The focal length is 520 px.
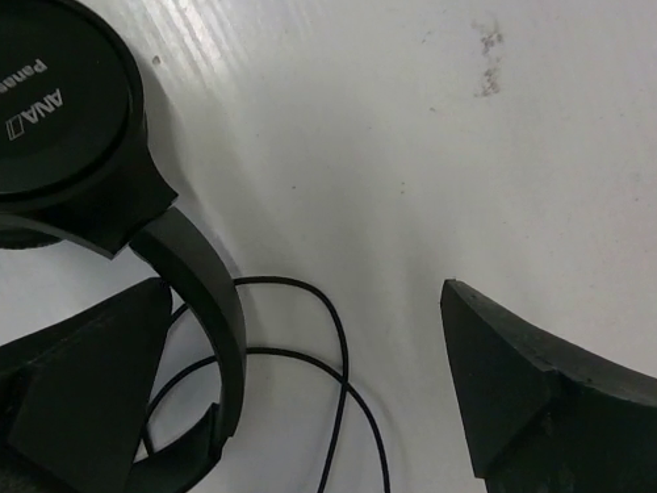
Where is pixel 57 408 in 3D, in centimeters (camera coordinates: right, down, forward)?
(-4.6, 2.7, 8.7)

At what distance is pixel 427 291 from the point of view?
7.99 inches

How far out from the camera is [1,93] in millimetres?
123

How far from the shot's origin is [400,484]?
8.88 inches

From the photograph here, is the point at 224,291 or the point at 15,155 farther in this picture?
the point at 224,291

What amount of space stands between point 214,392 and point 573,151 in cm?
16.6

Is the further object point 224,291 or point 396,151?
point 396,151

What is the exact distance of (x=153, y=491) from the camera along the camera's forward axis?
0.175 meters

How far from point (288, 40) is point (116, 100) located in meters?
0.064

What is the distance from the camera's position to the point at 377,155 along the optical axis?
0.607ft

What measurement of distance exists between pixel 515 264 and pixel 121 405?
0.504 feet

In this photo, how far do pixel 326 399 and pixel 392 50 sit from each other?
0.441 ft

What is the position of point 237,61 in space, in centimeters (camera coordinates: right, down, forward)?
(-3.0, -6.2, 16.8)

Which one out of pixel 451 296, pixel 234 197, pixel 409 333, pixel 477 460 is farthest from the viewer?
pixel 409 333

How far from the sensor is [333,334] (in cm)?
20.1

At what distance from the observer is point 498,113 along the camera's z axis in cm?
18.8

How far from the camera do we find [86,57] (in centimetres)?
13.1

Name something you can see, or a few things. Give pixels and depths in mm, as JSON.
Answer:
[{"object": "headband", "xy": [203, 308], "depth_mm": 142}]
